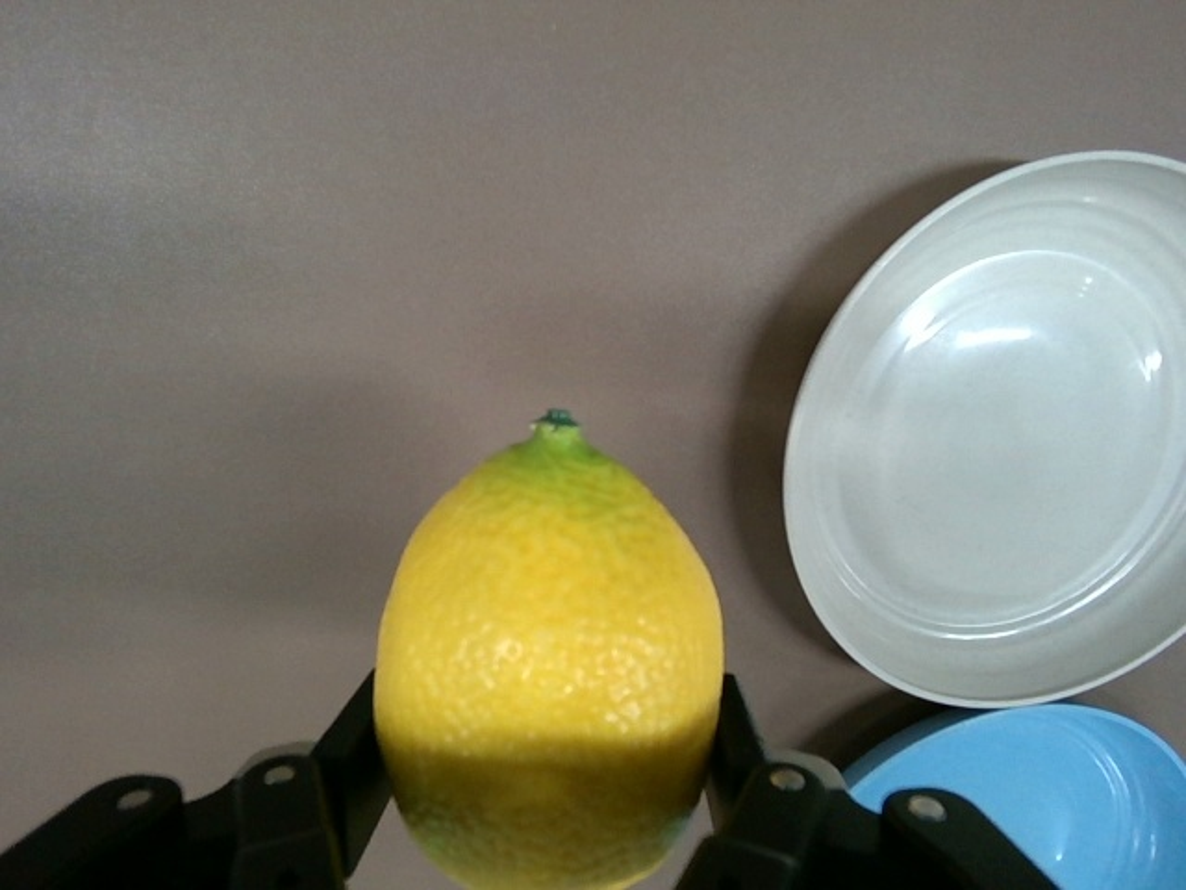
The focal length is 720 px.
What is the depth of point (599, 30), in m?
0.22
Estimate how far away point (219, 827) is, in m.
0.10
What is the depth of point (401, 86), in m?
0.21
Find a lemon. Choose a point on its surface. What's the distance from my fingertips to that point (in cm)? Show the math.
Where the fingertips would meet: pixel (553, 724), depth ≈ 16.4 cm
Lemon: pixel (549, 666), depth ≈ 10.7 cm
Ahead = object depth - fingertip depth = 10.7 - 16.4 = -5.7 cm
Right of the fingertips ≈ 0.3 cm
Down from the fingertips ≈ -3.0 cm
Distance = √(ahead² + right² + down²) = √((-5.7)² + 0.3² + (-3.0)²) = 6.4 cm
